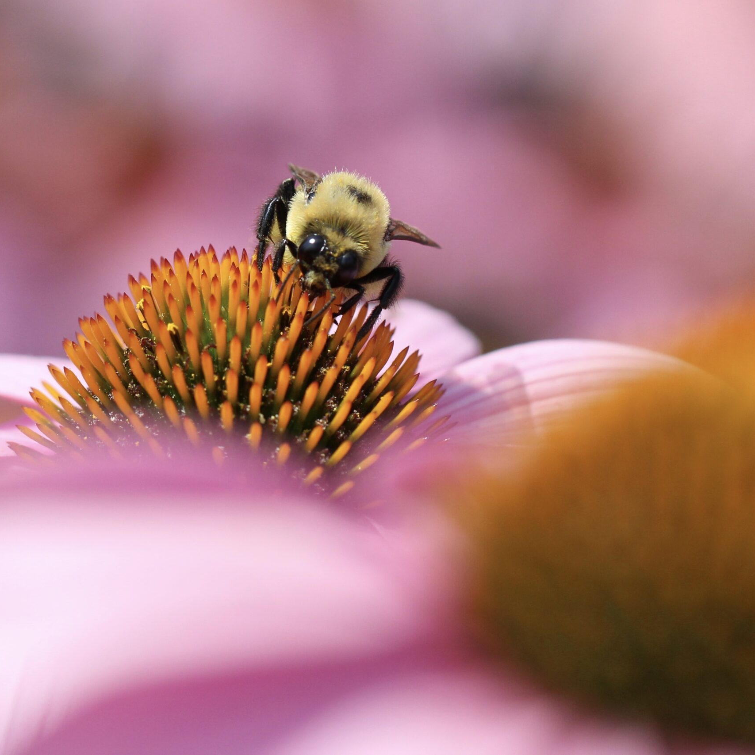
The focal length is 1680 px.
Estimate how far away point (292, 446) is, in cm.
11.1
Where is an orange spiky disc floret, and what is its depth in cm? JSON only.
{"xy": [714, 572], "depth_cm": 9.7}
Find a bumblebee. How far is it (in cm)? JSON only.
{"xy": [335, 235], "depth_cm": 12.0}
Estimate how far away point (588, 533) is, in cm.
9.8
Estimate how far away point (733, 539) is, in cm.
9.8
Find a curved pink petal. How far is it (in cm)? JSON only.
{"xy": [538, 385], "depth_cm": 12.0}
